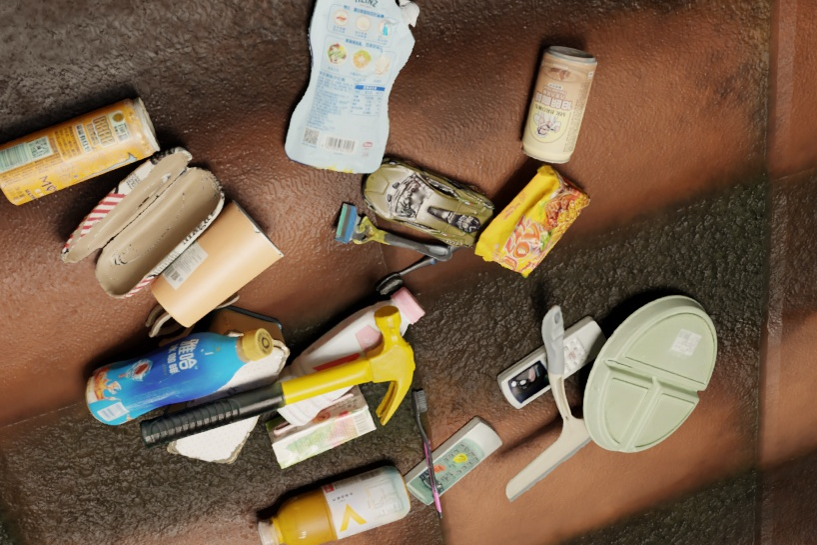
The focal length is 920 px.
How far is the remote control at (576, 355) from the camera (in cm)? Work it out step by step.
Edge pixels: (503, 395), (601, 330)
Physical size across the line of sight ≈ 15.1 cm
Size in the image = √((601 - 503)² + (395 - 330)²) = 118 px
Distance from the camera = focal length · physical size / size in the image = 920 · 15.1 / 118 = 117.7 cm
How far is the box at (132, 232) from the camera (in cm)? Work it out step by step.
Edge pixels: (96, 279), (212, 172)
Physical size across the line of sight ≈ 15.6 cm
Size in the image = √((212 - 96)² + (279 - 172)²) = 158 px
Distance from the camera = focal length · physical size / size in the image = 920 · 15.6 / 158 = 90.8 cm
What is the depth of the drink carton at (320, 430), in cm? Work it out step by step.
Edge pixels: (271, 446), (368, 405)
Physical size across the line of sight ≈ 12.5 cm
Size in the image = √((368 - 271)² + (446 - 405)²) = 105 px
Distance from the camera = focal length · physical size / size in the image = 920 · 12.5 / 105 = 109.5 cm
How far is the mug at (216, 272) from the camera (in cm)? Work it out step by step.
Edge pixels: (164, 310), (259, 227)
Physical size across the line of sight ≈ 12.8 cm
Size in the image = √((259 - 164)² + (310 - 227)²) = 126 px
Distance from the camera = focal length · physical size / size in the image = 920 · 12.8 / 126 = 93.5 cm
